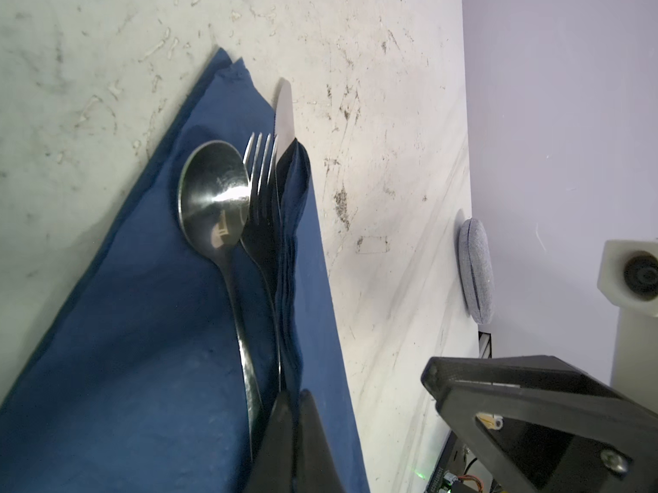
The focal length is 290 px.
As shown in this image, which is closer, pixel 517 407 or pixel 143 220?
pixel 143 220

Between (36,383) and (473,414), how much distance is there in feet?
0.55

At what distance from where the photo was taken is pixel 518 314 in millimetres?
567

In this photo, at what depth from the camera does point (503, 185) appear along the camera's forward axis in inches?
20.21

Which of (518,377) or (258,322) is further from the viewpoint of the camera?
(518,377)

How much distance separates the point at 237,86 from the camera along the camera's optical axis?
12.9cm

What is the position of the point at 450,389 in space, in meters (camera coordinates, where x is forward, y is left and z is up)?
(0.144, -0.056, -0.063)

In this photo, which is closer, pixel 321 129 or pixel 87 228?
pixel 87 228

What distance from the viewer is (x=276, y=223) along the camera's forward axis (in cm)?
14.5

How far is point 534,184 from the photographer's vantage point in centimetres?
49.5

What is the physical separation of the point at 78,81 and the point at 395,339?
0.892 feet

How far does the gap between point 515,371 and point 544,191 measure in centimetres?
42.5

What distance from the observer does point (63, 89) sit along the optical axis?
83 millimetres

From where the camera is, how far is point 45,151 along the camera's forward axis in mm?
80

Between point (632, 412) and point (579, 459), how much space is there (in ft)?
0.09

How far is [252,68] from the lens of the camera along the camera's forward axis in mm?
141

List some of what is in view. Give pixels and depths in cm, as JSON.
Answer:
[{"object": "napkin", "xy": [115, 368], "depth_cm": 9.5}, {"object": "spoon", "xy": [211, 198], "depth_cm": 11.6}]

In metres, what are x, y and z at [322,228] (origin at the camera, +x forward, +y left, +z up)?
(0.189, 0.005, 0.011)
